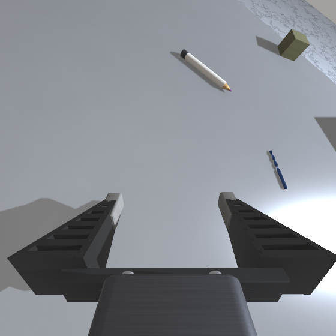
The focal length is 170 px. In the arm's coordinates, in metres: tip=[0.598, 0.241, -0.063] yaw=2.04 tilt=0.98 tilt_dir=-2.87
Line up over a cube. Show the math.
Cube: pixel (293, 45)
Going straight down, the gripper lands at: (159, 208)
Gap right in the image ≈ 0.245 m
Gap up in the image ≈ 0.310 m
Image right, in the arm's axes = (cos(yaw), sin(yaw)) = (cos(2.04), sin(2.04)) = (-0.452, 0.892)
Image up, in the arm's axes = (-sin(yaw), cos(yaw)) = (-0.892, -0.452)
Move = gap right × image right + gap up × image up = 0.245 × (-0.452, 0.892) + 0.310 × (-0.892, -0.452) = (-0.387, 0.078) m
Target = tip + move = (0.598, 0.241) + (-0.387, 0.078) = (0.211, 0.319) m
Length of the move = √((-0.387)² + 0.078²) = 0.395 m
Lined up to begin with (within 0.02 m)? 0.395 ≥ 0.02, so no
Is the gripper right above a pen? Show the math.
Pen: pixel (204, 70)
Going straight down, the gripper lands at: (159, 208)
Gap right in the image ≈ 0.061 m
Gap up in the image ≈ 0.195 m
Image right, in the arm's axes = (cos(yaw), sin(yaw)) = (cos(2.04), sin(2.04)) = (-0.452, 0.892)
Image up, in the arm's axes = (-sin(yaw), cos(yaw)) = (-0.892, -0.452)
Move = gap right × image right + gap up × image up = 0.061 × (-0.452, 0.892) + 0.195 × (-0.892, -0.452) = (-0.202, -0.034) m
Target = tip + move = (0.598, 0.241) + (-0.202, -0.034) = (0.396, 0.207) m
Length of the move = √((-0.202)² + (-0.034)²) = 0.205 m
Lined up (within 0.02 m)? 0.205 ≥ 0.02, so no
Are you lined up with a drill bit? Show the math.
Drill bit: pixel (279, 171)
Going straight down, the gripper lands at: (159, 208)
Gap right in the image ≈ 0.146 m
Gap up in the image ≈ 0.051 m
Image right, in the arm's axes = (cos(yaw), sin(yaw)) = (cos(2.04), sin(2.04)) = (-0.452, 0.892)
Image up, in the arm's axes = (-sin(yaw), cos(yaw)) = (-0.892, -0.452)
Move = gap right × image right + gap up × image up = 0.146 × (-0.452, 0.892) + 0.051 × (-0.892, -0.452) = (-0.111, 0.107) m
Target = tip + move = (0.598, 0.241) + (-0.111, 0.107) = (0.487, 0.348) m
Length of the move = √((-0.111)² + 0.107²) = 0.154 m
Lined up (within 0.02 m)? 0.154 ≥ 0.02, so no
